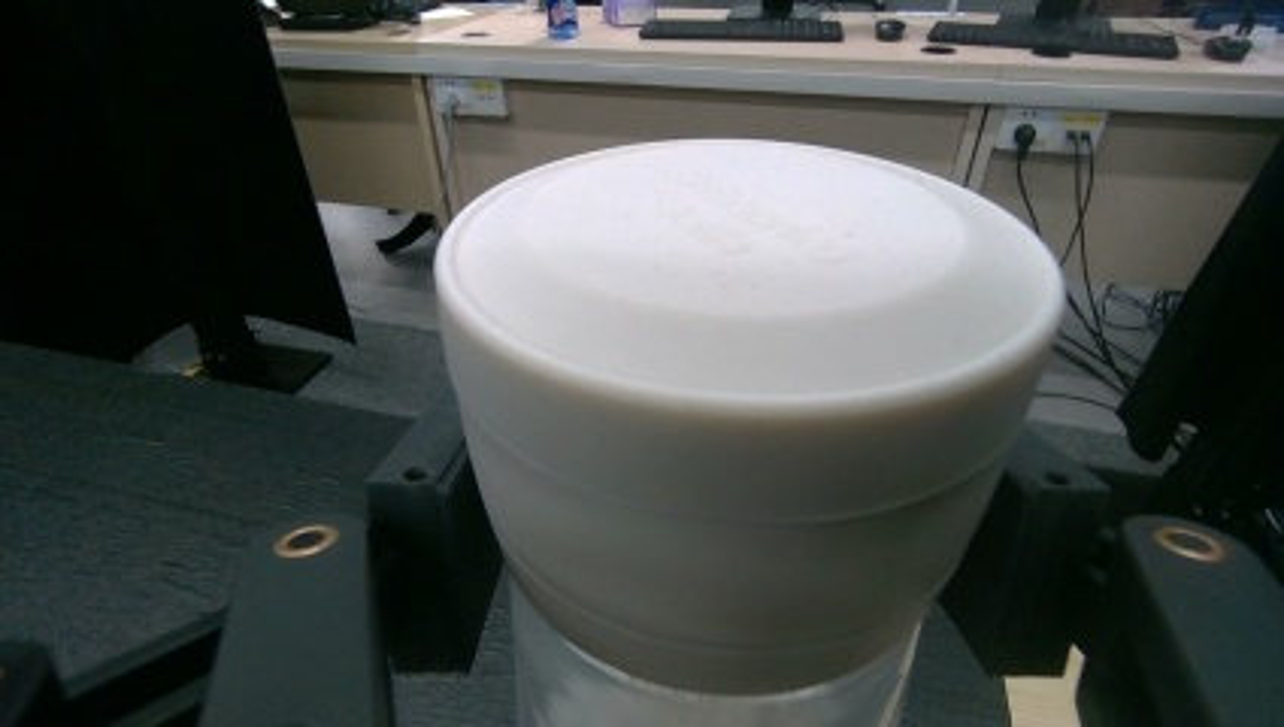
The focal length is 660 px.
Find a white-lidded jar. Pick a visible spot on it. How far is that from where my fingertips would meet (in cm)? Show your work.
Where the fingertips would meet: at (693, 401), depth: about 11.2 cm
White-lidded jar: at (752, 316), depth: about 5.9 cm
Forward = object depth - fingertip depth = 5.9 - 11.2 = -5.3 cm
Right of the fingertips: about 0.1 cm
Down from the fingertips: about -1.1 cm
Straight-line distance = sqrt(forward^2 + right^2 + down^2) = sqrt((-5.3)^2 + 0.1^2 + (-1.1)^2) = 5.4 cm
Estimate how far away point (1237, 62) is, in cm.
125.0
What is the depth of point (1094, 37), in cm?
134.1
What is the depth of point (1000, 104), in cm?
124.4
